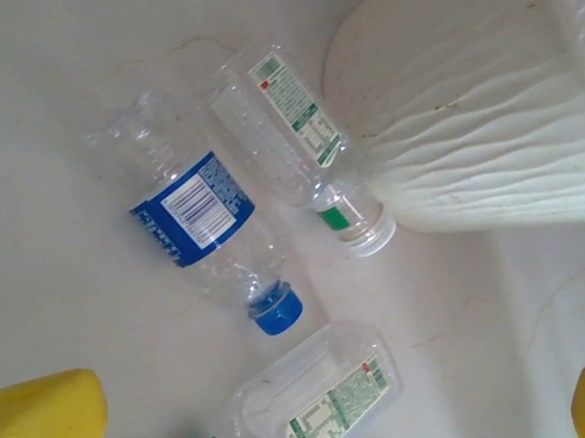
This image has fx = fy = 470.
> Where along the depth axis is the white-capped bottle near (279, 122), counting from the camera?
roughly 28.0 centimetres
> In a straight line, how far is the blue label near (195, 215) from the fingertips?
roughly 17.2 centimetres
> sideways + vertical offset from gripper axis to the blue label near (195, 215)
left by 7.3 centimetres and down by 3.3 centimetres
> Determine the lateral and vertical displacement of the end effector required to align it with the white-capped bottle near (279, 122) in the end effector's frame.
left by 3.3 centimetres and up by 0.2 centimetres
